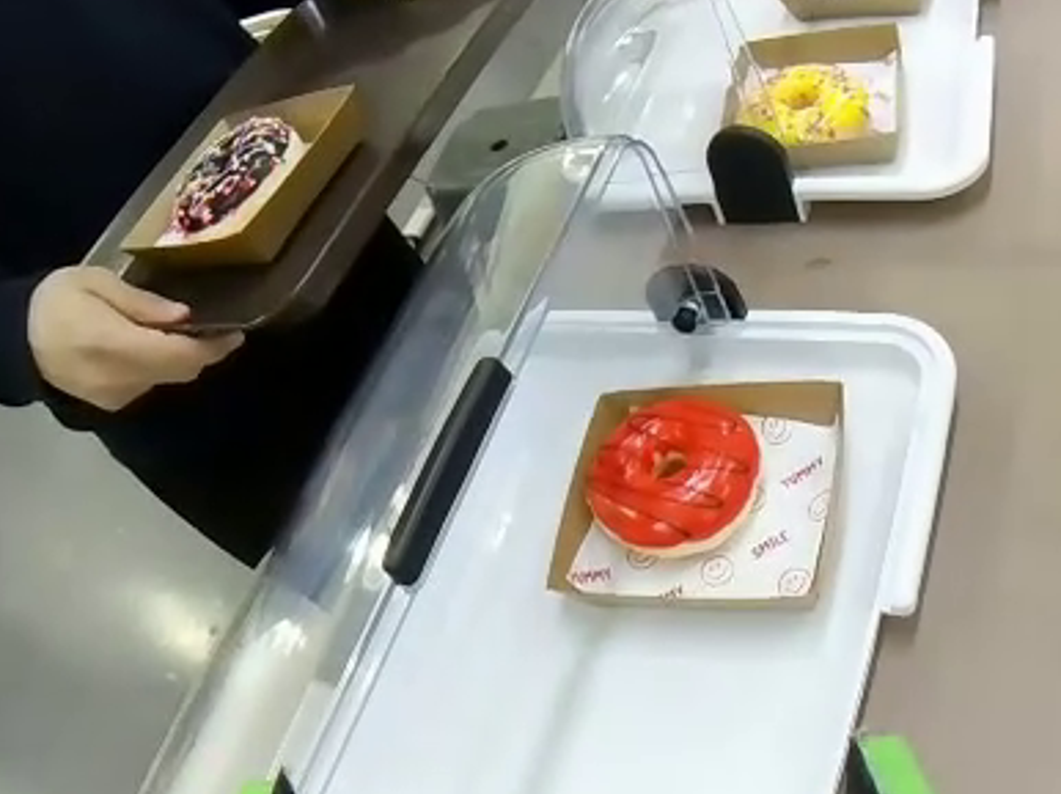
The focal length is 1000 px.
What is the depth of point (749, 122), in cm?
67.3
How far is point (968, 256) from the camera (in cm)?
56.7
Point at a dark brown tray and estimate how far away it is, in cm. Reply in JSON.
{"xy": [413, 50], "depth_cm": 61.1}
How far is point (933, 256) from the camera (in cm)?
57.8
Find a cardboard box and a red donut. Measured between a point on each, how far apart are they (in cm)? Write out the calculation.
Cardboard box: pixel (325, 116), depth: about 55.4 cm
Red donut: pixel (674, 473), depth: about 51.9 cm
Gap across the image: about 29.0 cm
Depth gap = 55.4 - 51.9 = 3.5 cm
Straight-line distance = sqrt(gap across the image^2 + depth gap^2) = sqrt(29.0^2 + 3.5^2) = 29.2 cm
